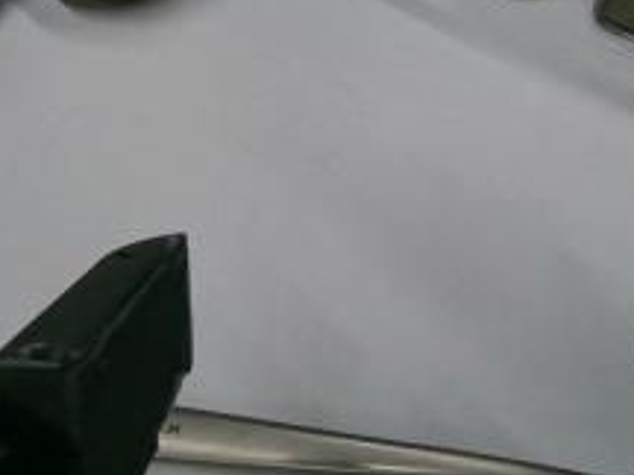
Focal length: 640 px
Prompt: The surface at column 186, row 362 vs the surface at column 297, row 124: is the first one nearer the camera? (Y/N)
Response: Y.

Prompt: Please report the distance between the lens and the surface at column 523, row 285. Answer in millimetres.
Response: 151 mm.

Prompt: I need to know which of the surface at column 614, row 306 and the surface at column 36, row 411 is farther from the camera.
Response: The surface at column 614, row 306.

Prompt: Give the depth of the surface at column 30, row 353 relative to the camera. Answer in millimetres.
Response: 65 mm.

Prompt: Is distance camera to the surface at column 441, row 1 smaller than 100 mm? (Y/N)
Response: N.

